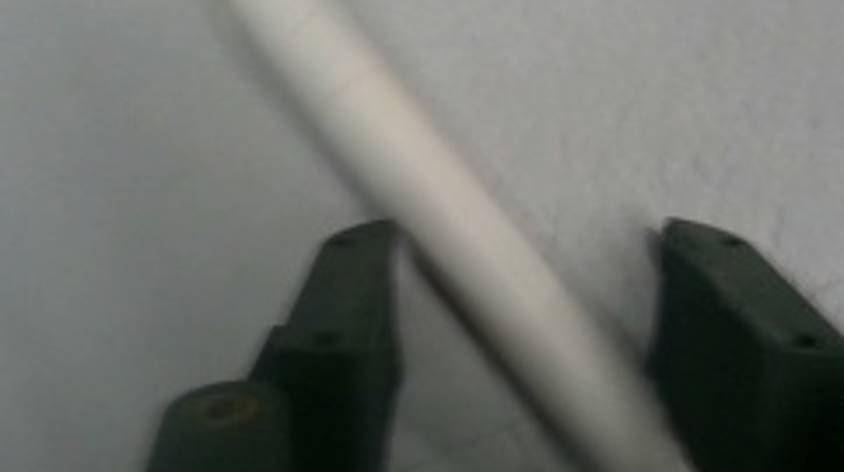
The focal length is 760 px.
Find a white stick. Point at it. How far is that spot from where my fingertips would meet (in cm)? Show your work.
Where the fingertips would meet: pixel (520, 298), depth ~ 11.2 cm
White stick: pixel (579, 375), depth ~ 10.2 cm
Forward = object depth - fingertip depth = 10.2 - 11.2 = -1.0 cm
Right of the fingertips ~ 0.7 cm
Down from the fingertips ~ 1.0 cm
Total distance = sqrt(forward**2 + right**2 + down**2) = sqrt((-1.0)**2 + 0.7**2 + 1.0**2) = 1.6 cm
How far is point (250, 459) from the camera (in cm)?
6.1
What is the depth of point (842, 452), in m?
0.069
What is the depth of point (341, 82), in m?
0.114
